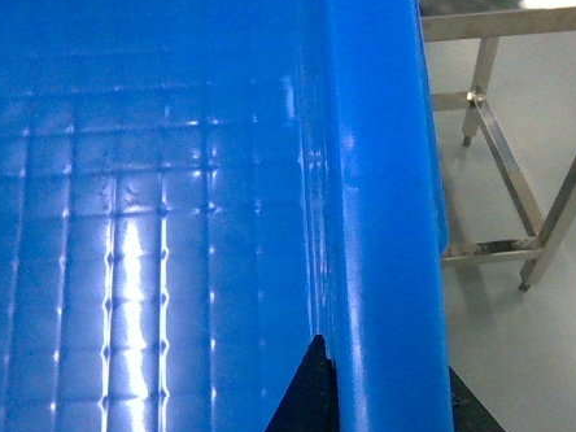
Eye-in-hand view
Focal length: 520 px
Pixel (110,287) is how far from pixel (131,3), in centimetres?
The distance is about 14.6 centimetres.
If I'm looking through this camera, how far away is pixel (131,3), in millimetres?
275 millimetres or so.
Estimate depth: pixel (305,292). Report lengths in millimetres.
Looks like 232 millimetres.
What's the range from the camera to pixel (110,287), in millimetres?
It's roughly 235 millimetres from the lens.
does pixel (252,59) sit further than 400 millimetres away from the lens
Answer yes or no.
no
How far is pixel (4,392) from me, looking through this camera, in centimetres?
I'd estimate 22.5 centimetres.
